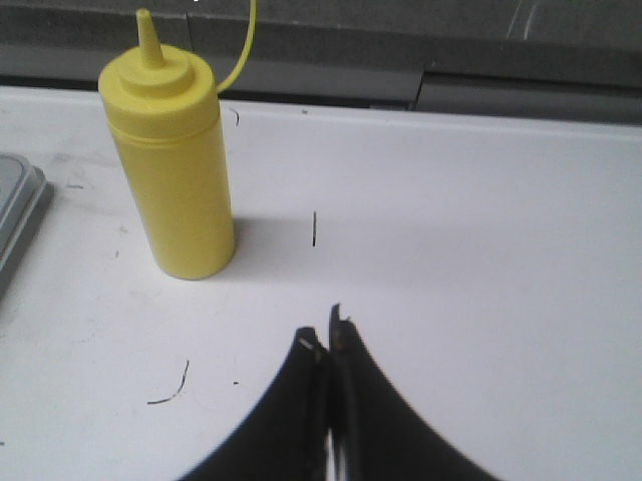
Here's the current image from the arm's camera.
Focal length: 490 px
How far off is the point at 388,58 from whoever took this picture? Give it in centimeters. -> Approx. 47.1 centimeters
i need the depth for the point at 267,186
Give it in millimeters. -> Approx. 444 millimeters
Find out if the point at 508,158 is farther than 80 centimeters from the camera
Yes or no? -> No
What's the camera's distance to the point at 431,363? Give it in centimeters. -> Approx. 35.0 centimeters
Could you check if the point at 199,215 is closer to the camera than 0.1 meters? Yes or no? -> No
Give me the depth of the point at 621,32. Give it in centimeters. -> Approx. 47.7 centimeters
